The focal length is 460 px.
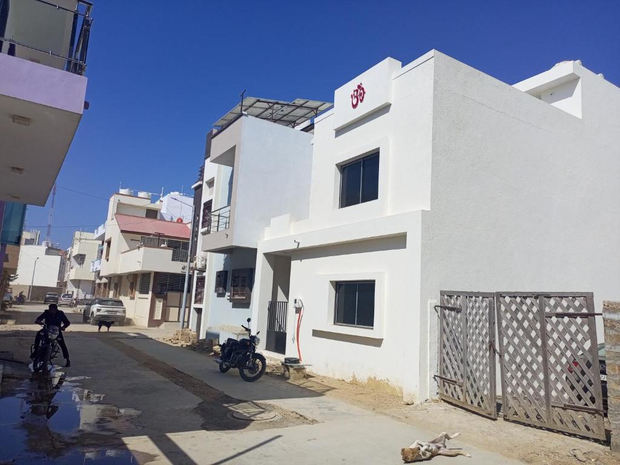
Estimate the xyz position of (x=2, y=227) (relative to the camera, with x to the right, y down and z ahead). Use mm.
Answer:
(-11643, -172, 17438)

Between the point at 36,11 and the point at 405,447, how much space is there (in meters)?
8.66

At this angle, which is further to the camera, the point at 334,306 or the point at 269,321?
the point at 269,321

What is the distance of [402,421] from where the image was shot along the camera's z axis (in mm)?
7160

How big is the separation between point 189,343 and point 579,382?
1471 cm

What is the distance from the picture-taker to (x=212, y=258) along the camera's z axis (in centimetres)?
2020

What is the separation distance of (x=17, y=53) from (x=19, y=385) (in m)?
6.06

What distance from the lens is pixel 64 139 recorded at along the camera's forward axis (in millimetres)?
6195

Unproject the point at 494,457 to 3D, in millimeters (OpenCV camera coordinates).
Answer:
(2230, 2721, 5578)

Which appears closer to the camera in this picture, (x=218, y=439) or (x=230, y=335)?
(x=218, y=439)

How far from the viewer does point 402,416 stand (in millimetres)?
7465

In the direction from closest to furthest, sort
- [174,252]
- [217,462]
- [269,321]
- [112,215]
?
[217,462] → [269,321] → [174,252] → [112,215]

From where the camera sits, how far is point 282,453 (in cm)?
531

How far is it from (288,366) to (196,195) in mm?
18674

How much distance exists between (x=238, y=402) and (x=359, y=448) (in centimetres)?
294

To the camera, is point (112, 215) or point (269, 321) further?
point (112, 215)

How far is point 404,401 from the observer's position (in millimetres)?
8445

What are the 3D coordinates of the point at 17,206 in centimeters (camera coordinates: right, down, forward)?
(-1374, -121, 2169)

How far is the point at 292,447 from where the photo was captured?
5.59 meters

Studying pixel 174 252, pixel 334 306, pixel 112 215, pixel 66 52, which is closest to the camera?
pixel 66 52

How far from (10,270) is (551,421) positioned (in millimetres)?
31924

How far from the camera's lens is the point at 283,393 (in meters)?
8.98

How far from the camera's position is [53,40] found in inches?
321
